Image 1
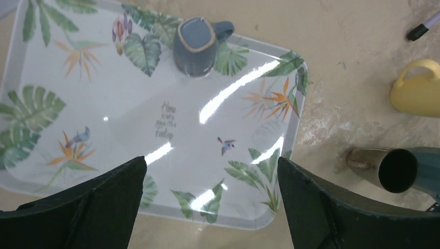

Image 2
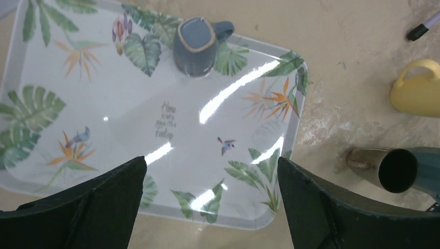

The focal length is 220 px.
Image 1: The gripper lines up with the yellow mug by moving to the right.
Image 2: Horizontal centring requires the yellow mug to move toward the left.
